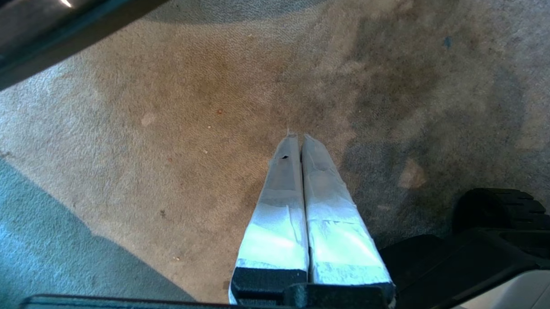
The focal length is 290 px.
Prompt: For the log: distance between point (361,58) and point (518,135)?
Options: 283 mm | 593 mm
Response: 283 mm

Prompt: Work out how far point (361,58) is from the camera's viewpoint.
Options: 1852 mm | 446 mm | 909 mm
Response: 446 mm

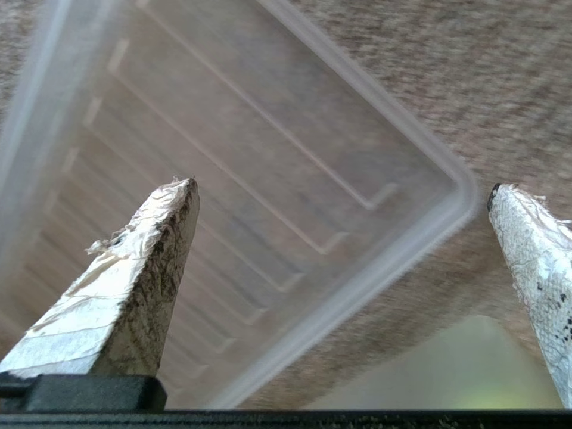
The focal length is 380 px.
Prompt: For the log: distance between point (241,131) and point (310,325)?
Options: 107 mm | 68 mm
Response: 107 mm

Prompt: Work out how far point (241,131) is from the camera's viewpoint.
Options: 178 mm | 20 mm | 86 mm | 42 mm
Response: 178 mm

